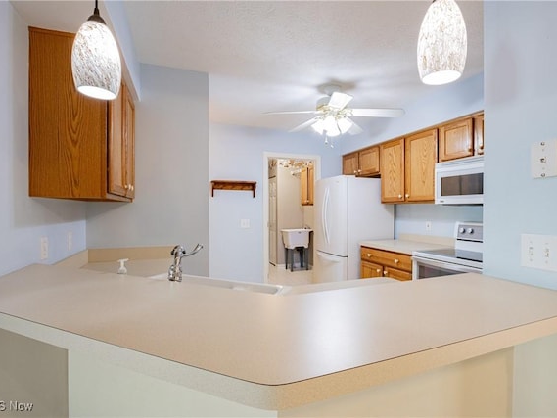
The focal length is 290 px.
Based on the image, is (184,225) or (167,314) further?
(184,225)

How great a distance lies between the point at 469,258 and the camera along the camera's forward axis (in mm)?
2188

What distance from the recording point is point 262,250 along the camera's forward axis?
3951mm

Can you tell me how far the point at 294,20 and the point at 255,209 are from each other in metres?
2.52

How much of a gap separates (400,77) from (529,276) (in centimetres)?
216

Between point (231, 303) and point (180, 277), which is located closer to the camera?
point (231, 303)

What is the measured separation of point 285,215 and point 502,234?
18.3 feet

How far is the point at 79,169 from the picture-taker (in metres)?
1.47

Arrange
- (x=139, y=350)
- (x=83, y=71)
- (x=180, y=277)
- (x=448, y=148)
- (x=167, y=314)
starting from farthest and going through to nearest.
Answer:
1. (x=448, y=148)
2. (x=180, y=277)
3. (x=83, y=71)
4. (x=167, y=314)
5. (x=139, y=350)

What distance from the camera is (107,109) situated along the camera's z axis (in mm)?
1506

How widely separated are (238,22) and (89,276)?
5.31 ft

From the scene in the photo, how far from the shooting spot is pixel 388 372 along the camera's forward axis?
0.46 meters

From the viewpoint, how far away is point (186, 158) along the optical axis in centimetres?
252

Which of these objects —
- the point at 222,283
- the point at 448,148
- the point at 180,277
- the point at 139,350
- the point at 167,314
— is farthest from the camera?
the point at 448,148

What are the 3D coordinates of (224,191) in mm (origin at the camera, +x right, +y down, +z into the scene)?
(-700, -231, 3877)

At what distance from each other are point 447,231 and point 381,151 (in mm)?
1219

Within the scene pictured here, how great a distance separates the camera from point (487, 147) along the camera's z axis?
1037mm

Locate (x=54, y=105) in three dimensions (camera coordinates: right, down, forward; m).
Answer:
(-1.04, -0.48, 1.41)

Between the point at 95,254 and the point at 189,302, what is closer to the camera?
the point at 189,302

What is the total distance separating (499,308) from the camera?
2.29ft

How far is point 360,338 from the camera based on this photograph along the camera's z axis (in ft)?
1.77

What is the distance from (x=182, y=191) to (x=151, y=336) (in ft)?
6.78

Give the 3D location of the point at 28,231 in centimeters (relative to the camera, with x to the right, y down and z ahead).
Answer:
(-109, 10, 133)
